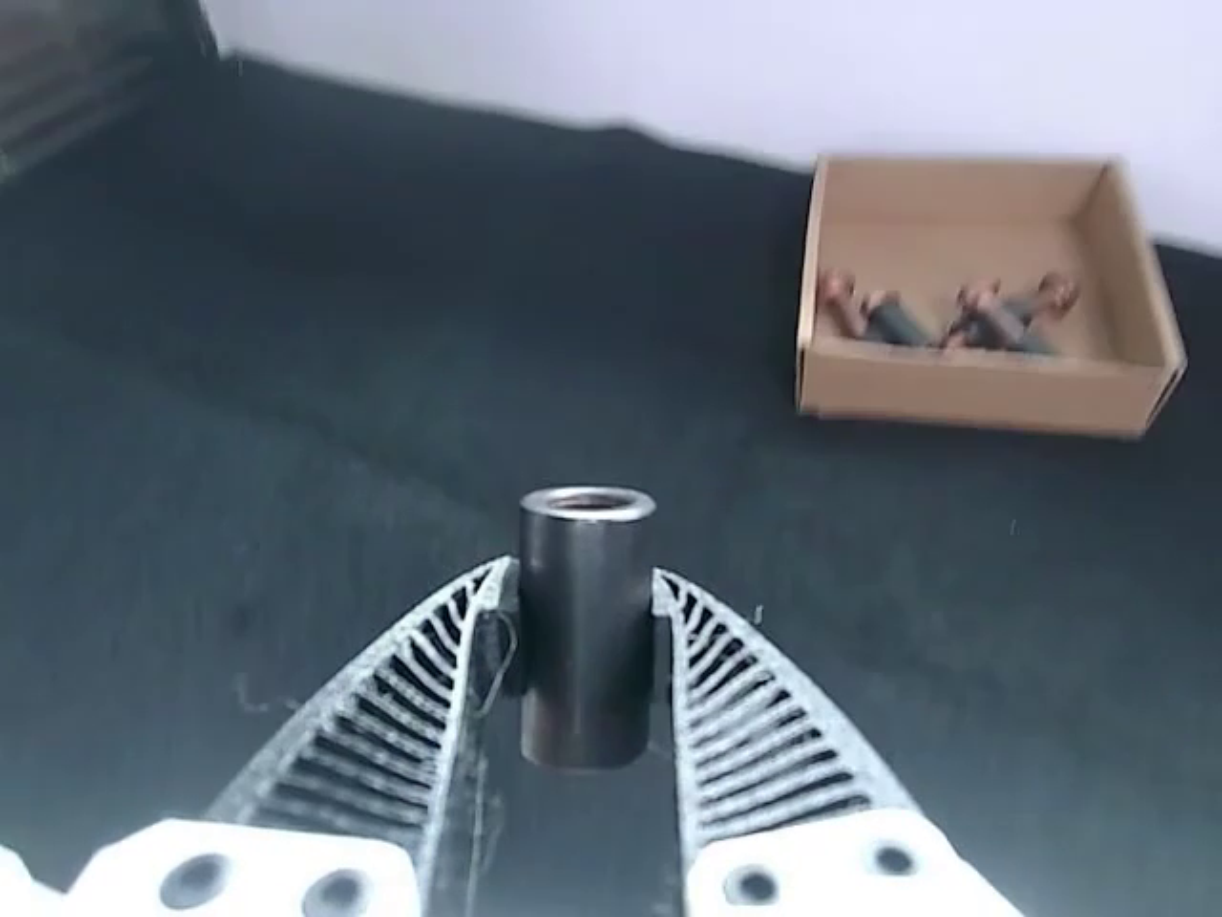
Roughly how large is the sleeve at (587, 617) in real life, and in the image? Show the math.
True size: about 4.0 cm
Edge pixels: (587, 486), (587, 768)
Apparent size = 768 - 486 = 282 px
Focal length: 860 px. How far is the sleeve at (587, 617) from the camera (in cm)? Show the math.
Depth = focal length * true size / apparent size = 860 * 4.0 / 282 = 12.2 cm
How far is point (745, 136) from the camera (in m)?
0.53
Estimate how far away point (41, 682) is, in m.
0.34
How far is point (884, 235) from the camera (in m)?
0.47
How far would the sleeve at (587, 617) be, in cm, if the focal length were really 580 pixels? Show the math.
Depth = focal length * true size / apparent size = 580 * 4.0 / 282 = 8.2 cm
